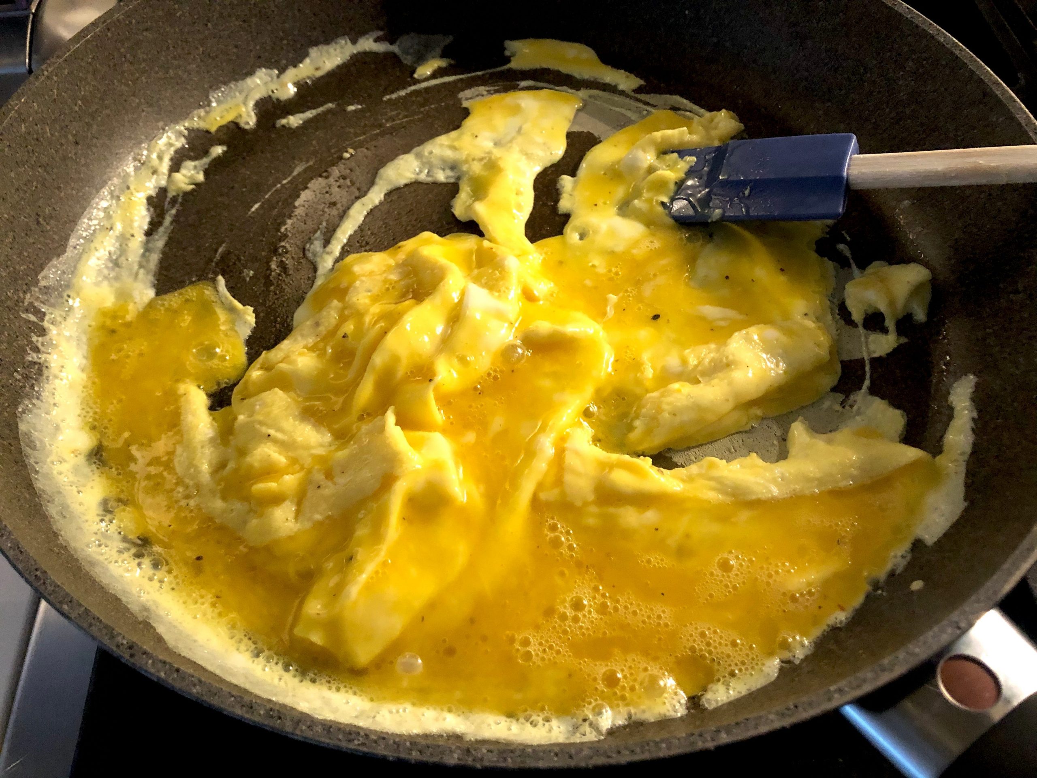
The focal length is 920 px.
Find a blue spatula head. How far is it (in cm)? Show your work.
Location: (765, 180)
Endpoints: (674, 193), (846, 168)
Apparent size = √((846 - 674)² + (193 - 168)²) = 174 px
Real size ≈ 5.5 cm
Distance from the camera = focal length × real size / apparent size = 920 × 5.5 / 174 = 29.1 cm
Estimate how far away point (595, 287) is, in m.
0.292
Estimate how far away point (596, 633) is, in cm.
23.5
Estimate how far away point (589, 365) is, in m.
0.268
